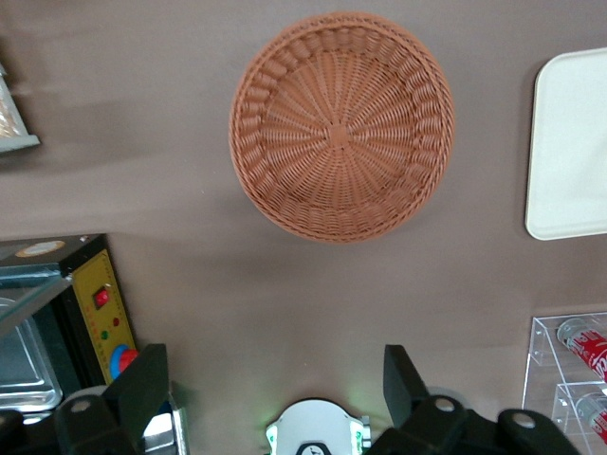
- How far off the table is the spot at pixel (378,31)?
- It's 57 mm up.
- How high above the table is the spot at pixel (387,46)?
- Its height is 41 mm.
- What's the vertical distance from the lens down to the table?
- The camera is at 549 mm.
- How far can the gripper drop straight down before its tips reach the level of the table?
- The drop is 413 mm.
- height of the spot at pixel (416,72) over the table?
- It's 41 mm up.
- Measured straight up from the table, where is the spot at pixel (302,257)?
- It's 0 mm up.
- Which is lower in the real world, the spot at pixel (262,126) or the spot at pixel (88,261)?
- It's the spot at pixel (262,126).
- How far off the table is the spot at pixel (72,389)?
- It's 143 mm up.
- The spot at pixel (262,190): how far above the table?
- It's 45 mm up.
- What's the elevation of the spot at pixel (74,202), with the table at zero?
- It's 0 mm up.
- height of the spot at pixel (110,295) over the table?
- Its height is 44 mm.
